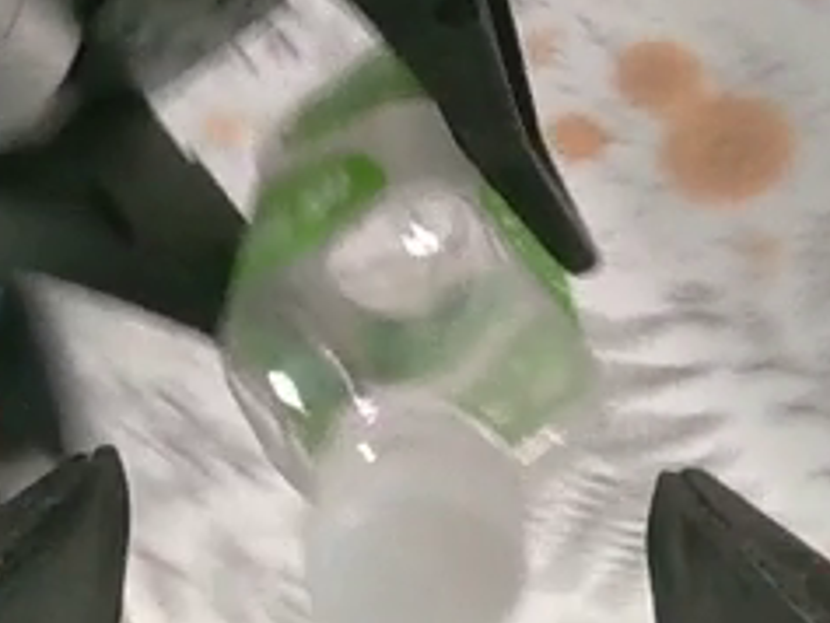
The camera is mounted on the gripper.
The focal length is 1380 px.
Q1. Scanned at equal distance, which of the bottle at column 407, row 355 or the white cap at column 415, row 547 would fill more pixels of a time-of-flight sensor's image?
A1. the bottle

Q2. Which should you avoid if you want the smaller object, the bottle at column 407, row 355 or the white cap at column 415, row 547?
A2. the bottle

Q3. If you slide a sheet of paper down over the printed photo from its top edge, which of the white cap at column 415, row 547 or the bottle at column 407, row 355 gets hidden first?
A3. the bottle

